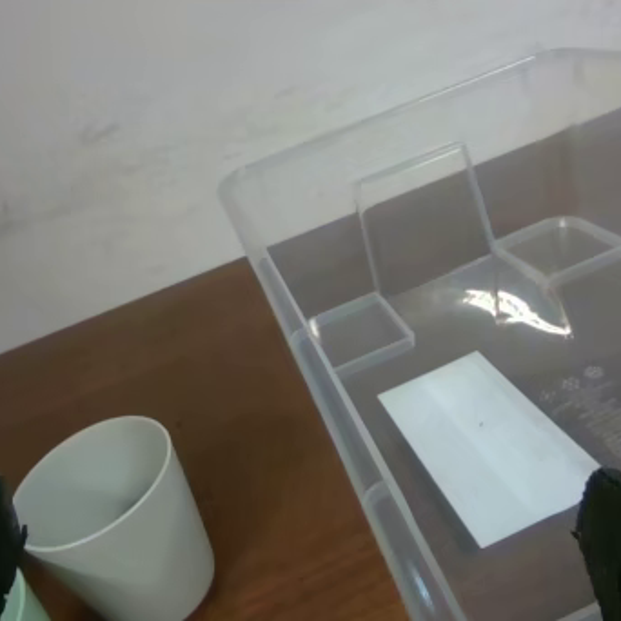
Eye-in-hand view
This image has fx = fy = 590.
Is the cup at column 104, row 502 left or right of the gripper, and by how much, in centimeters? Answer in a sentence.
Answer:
Measured sideways from the fingers, the position of the cup at column 104, row 502 is 10.5 cm left.
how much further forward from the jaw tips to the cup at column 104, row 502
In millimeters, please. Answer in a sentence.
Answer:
Projected onto the approach axis, the distance from the fingertips to the cup at column 104, row 502 comes to 159 mm.
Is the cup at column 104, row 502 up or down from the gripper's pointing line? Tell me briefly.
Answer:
It's down.
